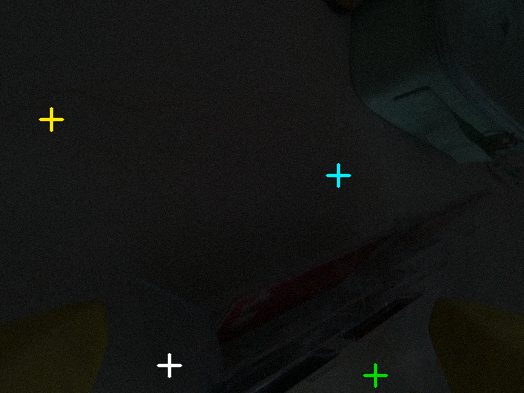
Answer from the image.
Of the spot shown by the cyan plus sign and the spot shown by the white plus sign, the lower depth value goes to the spot shown by the white plus sign.
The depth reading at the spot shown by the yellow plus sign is 16.5 centimetres.
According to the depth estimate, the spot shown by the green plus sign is 29.1 centimetres from the camera.
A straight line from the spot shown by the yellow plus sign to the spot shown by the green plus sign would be 31.9 centimetres long.
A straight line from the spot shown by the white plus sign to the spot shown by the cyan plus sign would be 19.5 centimetres long.
